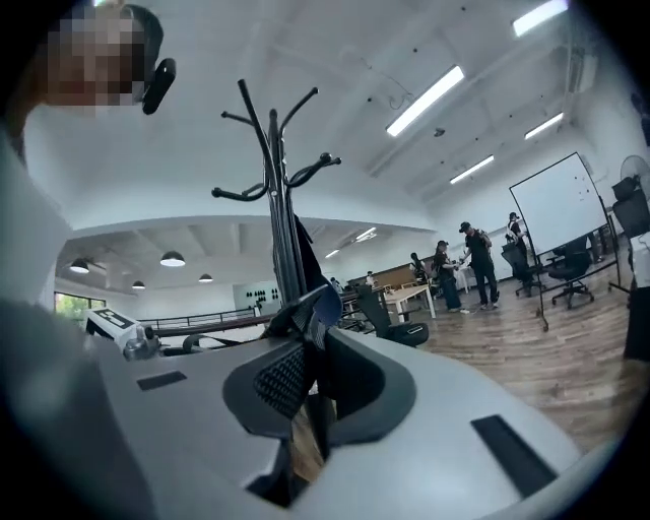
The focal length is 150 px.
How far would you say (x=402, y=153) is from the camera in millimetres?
2673

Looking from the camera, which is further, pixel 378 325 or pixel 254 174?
pixel 254 174

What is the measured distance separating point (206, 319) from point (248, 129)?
6389 mm

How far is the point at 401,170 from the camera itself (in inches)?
124.93

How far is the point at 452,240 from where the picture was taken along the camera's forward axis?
390.4 centimetres

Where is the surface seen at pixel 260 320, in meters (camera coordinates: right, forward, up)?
(-0.661, 1.466, -0.673)

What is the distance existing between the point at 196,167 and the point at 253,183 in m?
0.845

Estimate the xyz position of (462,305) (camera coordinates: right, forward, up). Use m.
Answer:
(3.249, 2.767, -1.150)

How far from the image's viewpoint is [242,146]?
6.278 feet

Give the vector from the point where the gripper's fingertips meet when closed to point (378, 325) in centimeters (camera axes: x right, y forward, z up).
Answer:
(61.7, 146.8, -72.4)

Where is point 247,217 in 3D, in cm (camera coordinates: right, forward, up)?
(-92.4, 171.1, 46.4)

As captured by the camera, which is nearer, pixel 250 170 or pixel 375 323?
pixel 375 323

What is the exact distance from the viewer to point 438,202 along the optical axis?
4105mm

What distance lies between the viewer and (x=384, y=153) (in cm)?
274.5

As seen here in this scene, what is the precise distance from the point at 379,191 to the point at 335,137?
1.519m

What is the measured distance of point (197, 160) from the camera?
153.8 cm

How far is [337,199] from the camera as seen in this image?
2488 millimetres

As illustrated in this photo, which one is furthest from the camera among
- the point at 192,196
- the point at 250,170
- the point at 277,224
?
the point at 250,170

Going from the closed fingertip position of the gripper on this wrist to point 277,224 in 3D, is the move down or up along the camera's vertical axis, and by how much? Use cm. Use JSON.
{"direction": "up", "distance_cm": 10.9}

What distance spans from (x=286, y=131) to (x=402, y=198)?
3166mm

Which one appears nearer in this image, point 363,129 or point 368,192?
point 363,129

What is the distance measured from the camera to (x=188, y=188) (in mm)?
1407

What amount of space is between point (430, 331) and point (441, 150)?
3788 mm

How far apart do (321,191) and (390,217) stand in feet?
5.377

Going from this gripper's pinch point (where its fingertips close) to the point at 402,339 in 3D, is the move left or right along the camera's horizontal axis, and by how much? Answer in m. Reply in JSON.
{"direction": "right", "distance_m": 0.830}

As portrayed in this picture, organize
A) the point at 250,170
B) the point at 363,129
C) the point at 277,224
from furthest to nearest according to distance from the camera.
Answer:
1. the point at 363,129
2. the point at 250,170
3. the point at 277,224

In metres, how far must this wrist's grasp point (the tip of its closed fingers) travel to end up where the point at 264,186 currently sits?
0.292
